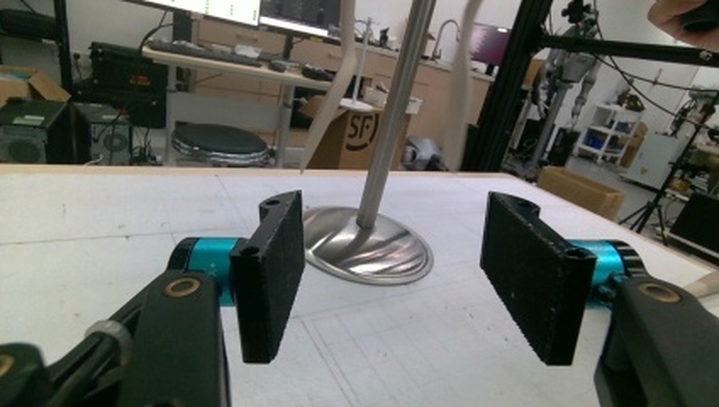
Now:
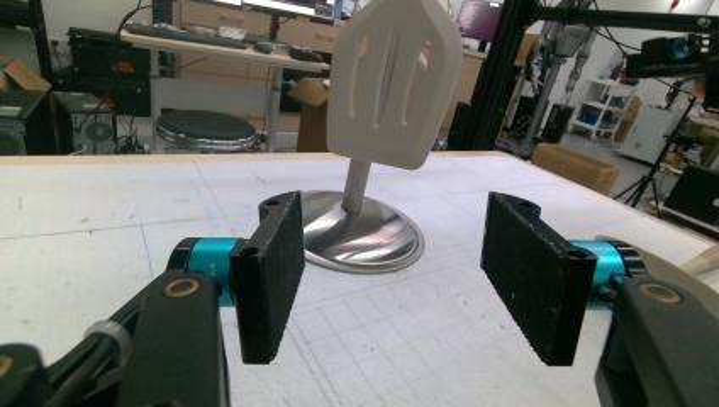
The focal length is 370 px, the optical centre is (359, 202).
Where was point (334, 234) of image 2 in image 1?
[350, 248]
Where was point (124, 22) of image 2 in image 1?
[146, 39]
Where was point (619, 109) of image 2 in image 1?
[625, 134]
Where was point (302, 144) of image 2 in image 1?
[313, 161]
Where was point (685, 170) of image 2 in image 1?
[692, 197]
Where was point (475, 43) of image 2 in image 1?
[483, 66]
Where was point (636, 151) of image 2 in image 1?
[642, 177]
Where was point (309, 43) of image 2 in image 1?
[321, 62]
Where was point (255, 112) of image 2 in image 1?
[266, 128]
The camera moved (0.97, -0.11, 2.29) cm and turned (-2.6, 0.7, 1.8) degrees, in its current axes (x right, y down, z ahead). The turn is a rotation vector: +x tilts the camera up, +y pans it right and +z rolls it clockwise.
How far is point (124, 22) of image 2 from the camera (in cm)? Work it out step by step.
In image 1: (146, 39)
Lens distortion: small
With the camera's turn undone = (146, 39) rotated by (2.6, -0.7, -1.8) degrees = (130, 24)
Shift in x = 130 - 124 = 6 px, too small to triangulate
Depth ~ 142.0 cm
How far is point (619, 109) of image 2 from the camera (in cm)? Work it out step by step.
In image 1: (625, 134)
Lens distortion: small
With the camera's turn undone = (625, 134) rotated by (2.6, -0.7, -1.8) degrees = (618, 109)
Shift in x = 618 - 619 = -1 px, too small to triangulate
Depth ~ 396.1 cm
